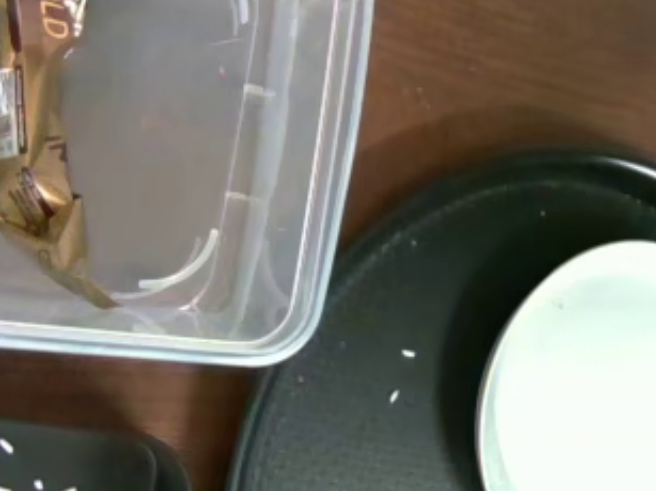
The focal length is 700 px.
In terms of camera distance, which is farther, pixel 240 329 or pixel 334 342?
pixel 334 342

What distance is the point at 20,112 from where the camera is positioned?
0.838 ft

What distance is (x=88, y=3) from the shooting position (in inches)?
11.64

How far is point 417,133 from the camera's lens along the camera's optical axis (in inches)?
13.33

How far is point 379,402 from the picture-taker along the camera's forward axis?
321 mm

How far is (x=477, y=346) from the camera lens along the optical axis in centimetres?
33.7

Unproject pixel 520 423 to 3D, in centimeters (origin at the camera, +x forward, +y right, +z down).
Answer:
(33.9, 9.8, 9.1)

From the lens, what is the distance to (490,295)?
0.340 meters

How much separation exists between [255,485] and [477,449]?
10.1cm

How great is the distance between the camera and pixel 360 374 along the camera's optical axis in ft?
1.045

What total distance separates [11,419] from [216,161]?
0.130 metres

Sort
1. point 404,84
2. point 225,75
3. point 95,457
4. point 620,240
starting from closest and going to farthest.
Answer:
point 95,457
point 225,75
point 404,84
point 620,240

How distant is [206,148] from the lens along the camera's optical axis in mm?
305

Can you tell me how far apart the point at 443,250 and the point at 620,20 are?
6.89 inches

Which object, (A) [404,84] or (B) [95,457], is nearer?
(B) [95,457]

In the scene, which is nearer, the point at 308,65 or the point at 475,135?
the point at 308,65

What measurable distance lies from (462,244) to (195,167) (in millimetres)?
130

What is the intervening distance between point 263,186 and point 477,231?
0.356 feet

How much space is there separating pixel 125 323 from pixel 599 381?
0.239 m

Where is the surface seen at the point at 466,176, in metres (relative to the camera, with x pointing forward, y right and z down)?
(0.329, 0.067, -0.033)

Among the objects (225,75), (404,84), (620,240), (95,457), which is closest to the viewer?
(95,457)

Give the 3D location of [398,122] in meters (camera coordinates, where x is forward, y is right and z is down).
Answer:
(0.336, 0.035, -0.059)

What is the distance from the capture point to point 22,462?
0.278m
